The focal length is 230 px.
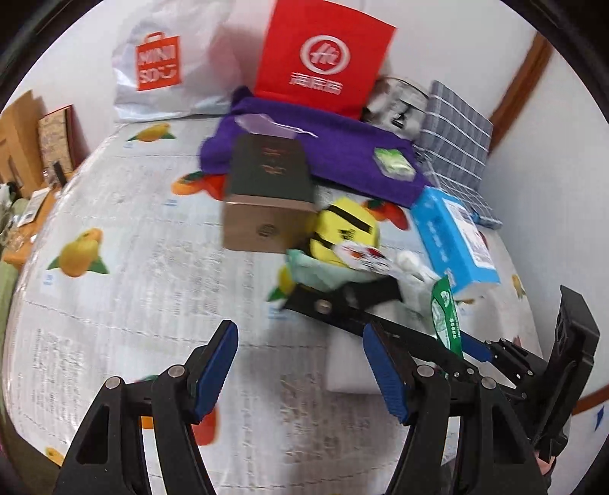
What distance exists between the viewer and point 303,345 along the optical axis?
189mm

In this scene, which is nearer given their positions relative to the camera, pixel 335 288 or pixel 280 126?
pixel 335 288

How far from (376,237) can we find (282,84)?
349 mm

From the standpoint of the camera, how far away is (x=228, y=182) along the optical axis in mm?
185

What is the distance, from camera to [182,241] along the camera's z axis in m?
0.210

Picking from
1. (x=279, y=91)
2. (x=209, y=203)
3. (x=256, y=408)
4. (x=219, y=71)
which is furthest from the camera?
(x=279, y=91)

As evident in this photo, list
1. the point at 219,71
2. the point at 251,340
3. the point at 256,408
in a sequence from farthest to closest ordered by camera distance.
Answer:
1. the point at 219,71
2. the point at 251,340
3. the point at 256,408

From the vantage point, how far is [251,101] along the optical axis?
35.8 centimetres

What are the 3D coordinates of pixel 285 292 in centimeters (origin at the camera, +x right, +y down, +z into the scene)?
(-1.3, 2.5, 21.2)

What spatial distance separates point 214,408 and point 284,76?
1.647 feet

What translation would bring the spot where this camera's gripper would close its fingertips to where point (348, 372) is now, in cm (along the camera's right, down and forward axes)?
(3.6, 4.5, 2.7)

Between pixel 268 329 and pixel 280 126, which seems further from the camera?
pixel 280 126

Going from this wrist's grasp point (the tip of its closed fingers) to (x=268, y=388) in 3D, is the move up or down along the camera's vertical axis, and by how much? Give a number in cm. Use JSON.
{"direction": "down", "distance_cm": 6.2}

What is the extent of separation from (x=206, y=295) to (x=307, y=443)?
0.491 ft

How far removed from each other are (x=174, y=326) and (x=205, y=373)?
0.117 meters

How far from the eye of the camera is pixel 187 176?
0.258 metres

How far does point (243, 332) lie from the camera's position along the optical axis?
0.182m

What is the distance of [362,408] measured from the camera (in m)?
0.170

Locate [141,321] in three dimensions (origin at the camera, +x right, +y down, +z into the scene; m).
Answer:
(-0.133, 0.048, 0.159)

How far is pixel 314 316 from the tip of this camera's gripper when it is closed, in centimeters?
4.6

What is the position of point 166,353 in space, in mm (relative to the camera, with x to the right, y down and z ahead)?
(-105, 70, 154)

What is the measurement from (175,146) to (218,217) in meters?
0.169

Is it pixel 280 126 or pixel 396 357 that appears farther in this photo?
pixel 280 126

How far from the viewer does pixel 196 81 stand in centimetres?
26.2

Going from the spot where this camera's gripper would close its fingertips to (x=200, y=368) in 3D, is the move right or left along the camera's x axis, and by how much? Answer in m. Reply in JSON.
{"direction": "left", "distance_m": 0.037}

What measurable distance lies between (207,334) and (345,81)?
0.476 meters

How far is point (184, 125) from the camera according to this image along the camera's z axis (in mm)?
316
